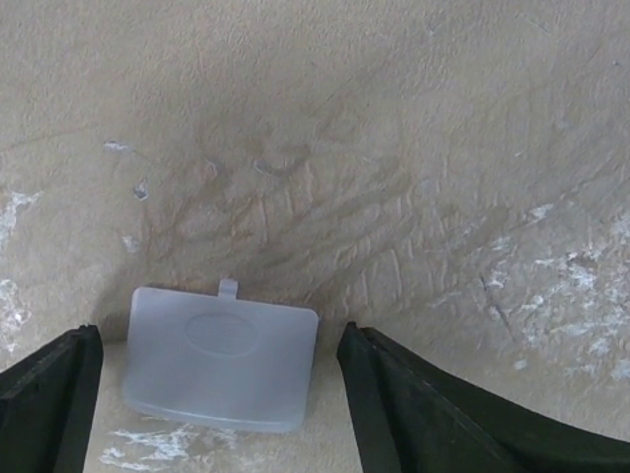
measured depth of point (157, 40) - 140 mm
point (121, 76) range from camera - 140 mm
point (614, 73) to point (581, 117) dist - 13 mm
